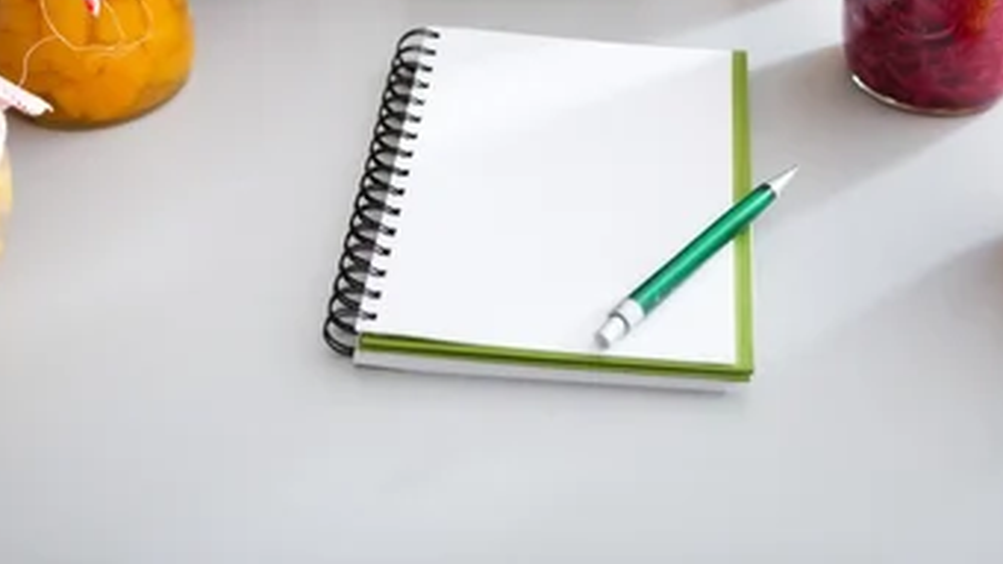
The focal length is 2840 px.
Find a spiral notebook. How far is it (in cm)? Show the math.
Position in the image: (548, 212)
Endpoints: (345, 245), (751, 180)
Apparent size = sqrt((751 - 345)**2 + (245 - 180)**2) = 411 px
Actual size ~ 16.3 cm
Depth = focal length * actual size / apparent size = 2840 * 16.3 / 411 = 112.6 cm
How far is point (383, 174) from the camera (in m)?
1.148
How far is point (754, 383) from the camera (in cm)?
104.9
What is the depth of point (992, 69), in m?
1.172
